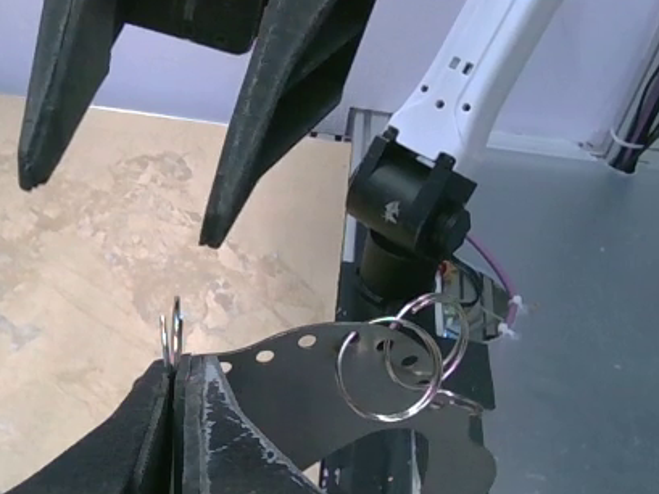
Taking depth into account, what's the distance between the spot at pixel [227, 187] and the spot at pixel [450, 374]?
Around 43.0 centimetres

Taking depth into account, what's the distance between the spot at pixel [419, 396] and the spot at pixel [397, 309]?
Around 43.6 centimetres

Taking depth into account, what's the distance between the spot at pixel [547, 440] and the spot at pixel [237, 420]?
Around 46.9 centimetres

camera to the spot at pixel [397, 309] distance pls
Around 59.0 centimetres

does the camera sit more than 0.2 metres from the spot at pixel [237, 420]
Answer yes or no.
No

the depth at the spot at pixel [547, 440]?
Around 53.0 centimetres

